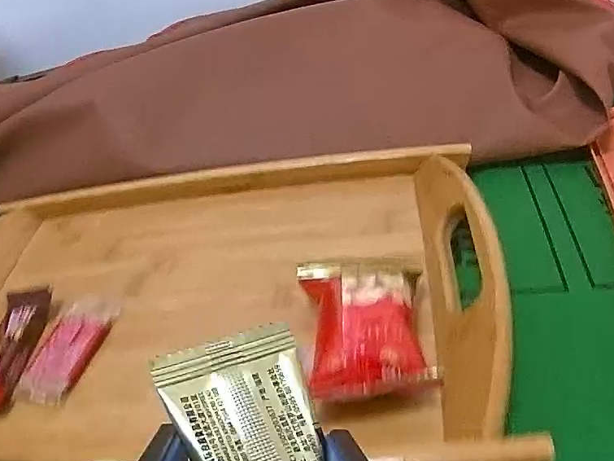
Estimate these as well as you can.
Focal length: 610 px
Question: Is the red packet at pixel column 366, row 329 on the right-hand or left-hand side of the pink packet at pixel column 70, row 356 in this picture?
A. left B. right
Answer: B

Question: To be at the gold foil sachet, must the dark-and-red bar go farther from the camera or closer to it?
A. closer B. farther
Answer: A

Question: Which way must the gold foil sachet move to reach the dark-and-red bar, left or right?
A. left B. right
Answer: A

Question: Select farther or closer: relative to the camera, which way must the red packet at pixel column 366, row 329 move to reach the gold foil sachet?
A. closer B. farther
Answer: A

Question: The red packet at pixel column 366, row 329 won't move. To reach it, does the gold foil sachet go up or down in the image?
A. down B. up
Answer: B

